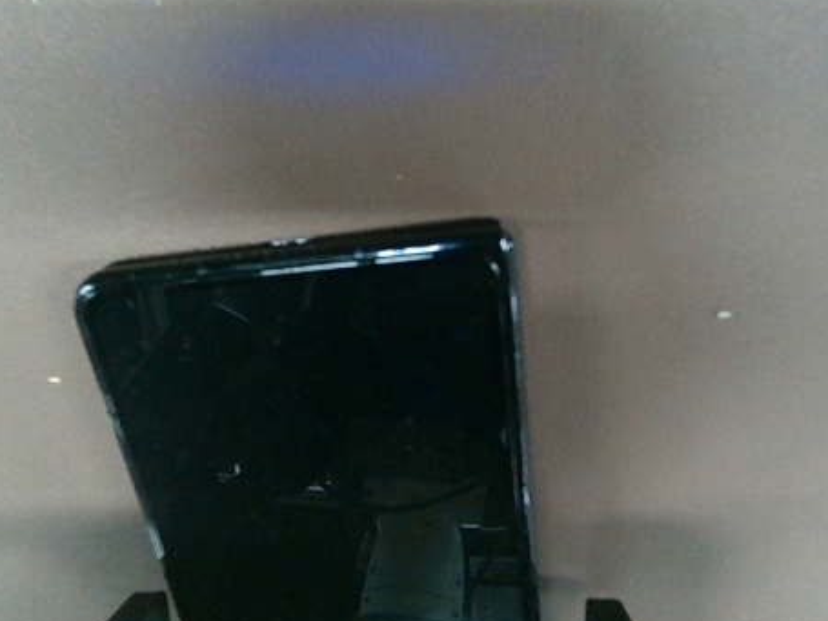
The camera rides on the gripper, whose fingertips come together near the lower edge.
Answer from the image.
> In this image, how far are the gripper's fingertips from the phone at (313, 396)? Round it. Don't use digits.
Seven centimetres
